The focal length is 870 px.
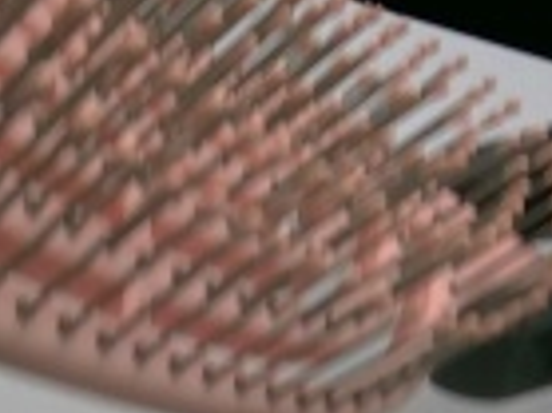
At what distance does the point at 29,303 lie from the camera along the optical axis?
7.4 centimetres

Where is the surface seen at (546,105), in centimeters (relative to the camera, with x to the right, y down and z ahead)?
(13.2, -4.9, 45.8)

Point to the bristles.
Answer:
(160, 220)

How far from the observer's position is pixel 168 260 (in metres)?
0.086

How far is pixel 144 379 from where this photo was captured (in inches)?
3.17

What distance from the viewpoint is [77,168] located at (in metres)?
0.081

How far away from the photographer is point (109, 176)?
83 millimetres

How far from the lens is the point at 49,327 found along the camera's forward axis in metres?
0.074

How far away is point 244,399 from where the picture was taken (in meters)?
0.091

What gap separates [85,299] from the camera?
7.8 centimetres
